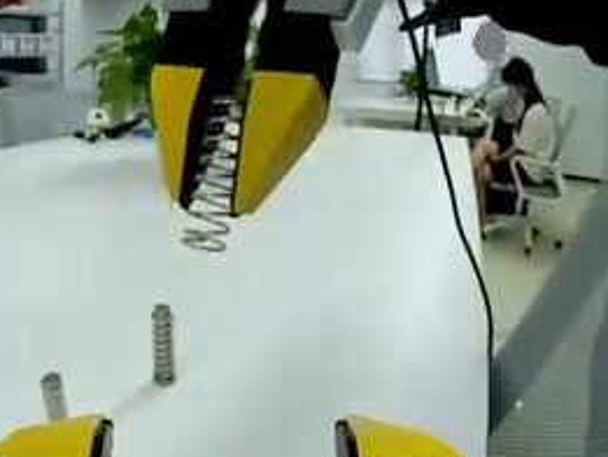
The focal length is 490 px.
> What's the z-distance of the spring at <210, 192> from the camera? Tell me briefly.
The depth of the spring at <210, 192> is 165 mm.
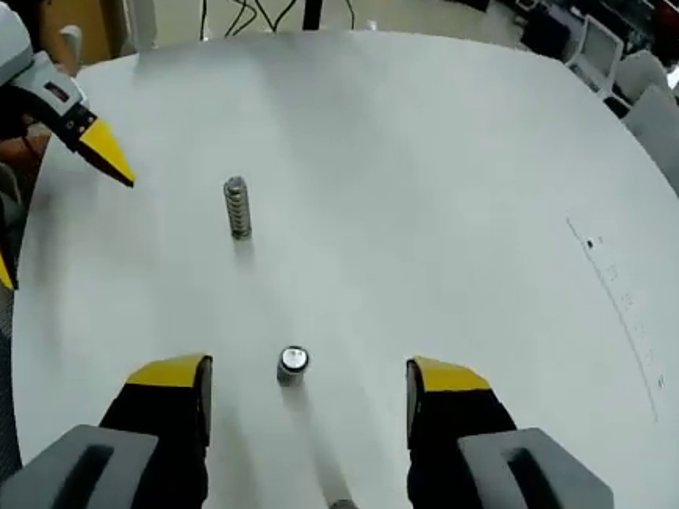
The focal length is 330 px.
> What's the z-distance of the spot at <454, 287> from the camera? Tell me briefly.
The depth of the spot at <454, 287> is 261 mm.
